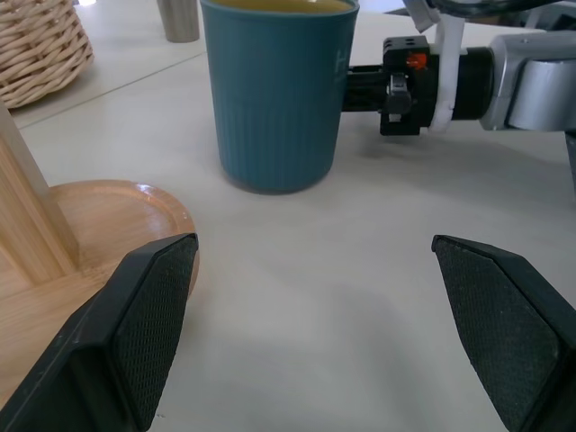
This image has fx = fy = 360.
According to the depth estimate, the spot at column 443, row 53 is 20.3 cm from the camera.
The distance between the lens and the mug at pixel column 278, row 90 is 17.3 cm.
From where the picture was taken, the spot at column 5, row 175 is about 12.6 cm away.
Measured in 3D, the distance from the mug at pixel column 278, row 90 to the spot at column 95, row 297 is 13.6 cm.
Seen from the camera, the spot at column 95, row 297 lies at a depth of 6.6 cm.
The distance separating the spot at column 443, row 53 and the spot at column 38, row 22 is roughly 31.4 cm.
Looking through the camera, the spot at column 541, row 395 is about 6.1 cm away.
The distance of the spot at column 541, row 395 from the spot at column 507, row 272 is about 2.3 cm.
